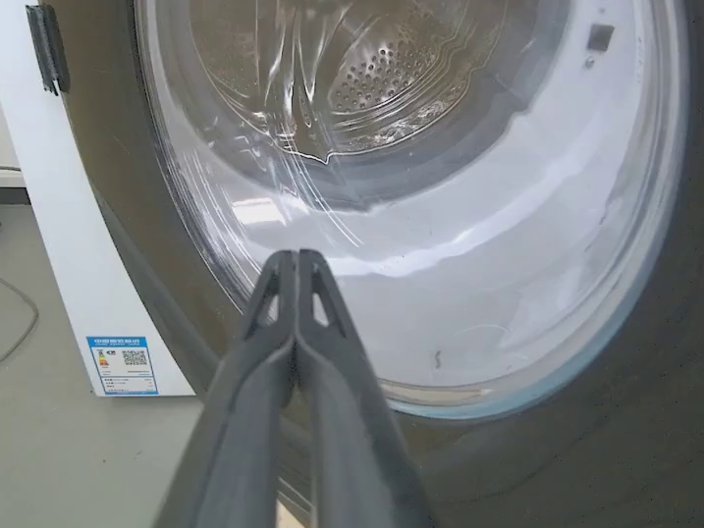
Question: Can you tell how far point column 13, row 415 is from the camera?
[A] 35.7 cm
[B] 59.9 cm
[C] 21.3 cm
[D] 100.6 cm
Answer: [B]

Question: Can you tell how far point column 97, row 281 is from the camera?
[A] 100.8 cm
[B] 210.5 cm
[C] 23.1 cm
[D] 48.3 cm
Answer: [D]

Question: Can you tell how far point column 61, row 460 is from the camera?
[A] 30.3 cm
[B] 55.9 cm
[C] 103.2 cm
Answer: [B]

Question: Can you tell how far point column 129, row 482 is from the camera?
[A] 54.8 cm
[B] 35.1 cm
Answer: [A]

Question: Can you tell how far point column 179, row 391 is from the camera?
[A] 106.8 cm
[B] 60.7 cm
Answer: [B]

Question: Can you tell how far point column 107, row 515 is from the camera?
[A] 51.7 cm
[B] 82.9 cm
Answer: [A]

